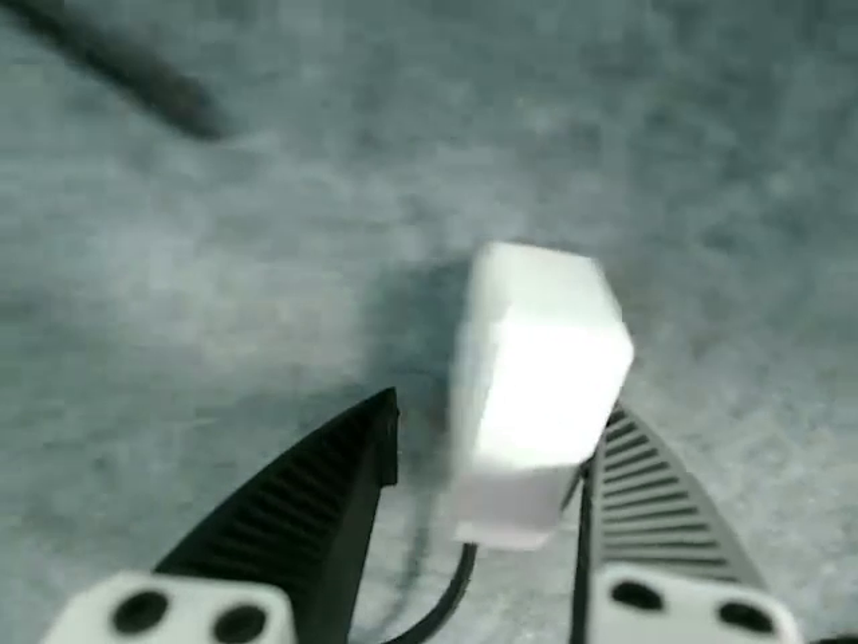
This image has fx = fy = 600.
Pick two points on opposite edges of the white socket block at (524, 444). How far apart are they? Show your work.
Actual size: about 5.4 cm
Opposite edges: (503, 548), (564, 254)
Apparent size = sqrt((564 - 503)^2 + (548 - 254)^2) = 300 px
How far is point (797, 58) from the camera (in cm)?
8.8
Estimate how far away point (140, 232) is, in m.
0.099
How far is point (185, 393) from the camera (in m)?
0.118
